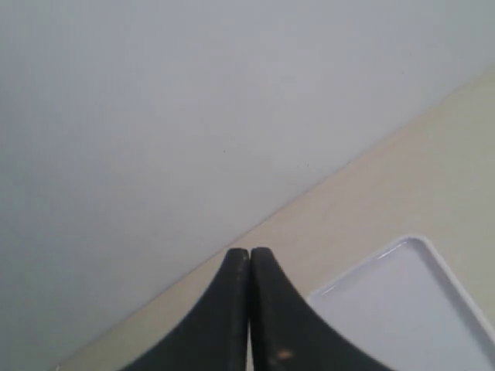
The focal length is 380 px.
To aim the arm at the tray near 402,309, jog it 16.6 centimeters to the right and 20.7 centimeters down.
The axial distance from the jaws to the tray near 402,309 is 22.7 centimeters.
